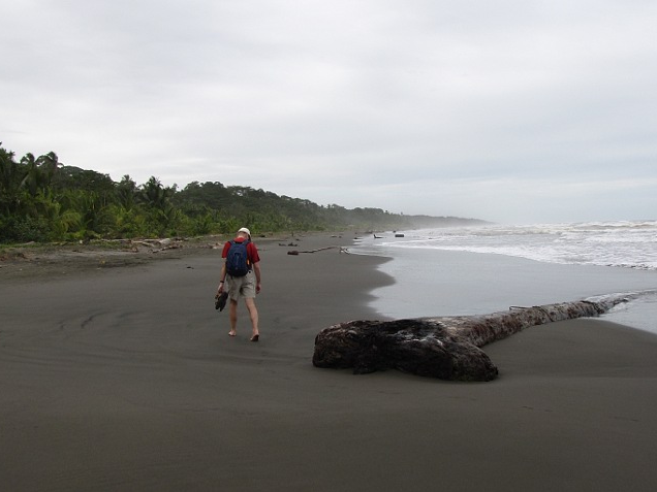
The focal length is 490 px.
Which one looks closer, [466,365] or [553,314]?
[466,365]

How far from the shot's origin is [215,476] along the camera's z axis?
8.68 feet

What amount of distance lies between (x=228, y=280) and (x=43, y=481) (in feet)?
14.5

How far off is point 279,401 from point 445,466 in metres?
1.54

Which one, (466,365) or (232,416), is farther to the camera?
(466,365)

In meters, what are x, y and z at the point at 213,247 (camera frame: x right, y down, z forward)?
(-6.34, 0.06, 27.37)

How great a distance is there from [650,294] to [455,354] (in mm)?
7066

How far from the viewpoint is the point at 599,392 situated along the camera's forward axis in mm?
3987

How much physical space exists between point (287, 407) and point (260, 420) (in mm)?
317

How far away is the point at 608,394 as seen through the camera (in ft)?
12.9

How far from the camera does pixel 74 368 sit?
4877 millimetres

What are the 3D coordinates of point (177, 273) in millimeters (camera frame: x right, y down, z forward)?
(-4296, 797, 14132)

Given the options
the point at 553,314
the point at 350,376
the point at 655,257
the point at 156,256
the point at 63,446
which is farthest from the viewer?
the point at 156,256

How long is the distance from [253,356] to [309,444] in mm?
2637

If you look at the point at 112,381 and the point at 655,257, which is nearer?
the point at 112,381

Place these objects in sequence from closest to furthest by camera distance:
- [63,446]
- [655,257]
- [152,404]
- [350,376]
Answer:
[63,446], [152,404], [350,376], [655,257]

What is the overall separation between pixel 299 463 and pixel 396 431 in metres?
0.72

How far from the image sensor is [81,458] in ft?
9.37

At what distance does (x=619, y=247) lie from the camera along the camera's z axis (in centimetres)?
2161

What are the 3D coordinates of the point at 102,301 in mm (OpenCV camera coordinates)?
(-4050, 1005, 8972)

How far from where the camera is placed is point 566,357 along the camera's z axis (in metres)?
5.24

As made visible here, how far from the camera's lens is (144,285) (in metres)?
11.5

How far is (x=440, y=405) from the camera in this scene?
3.66 m
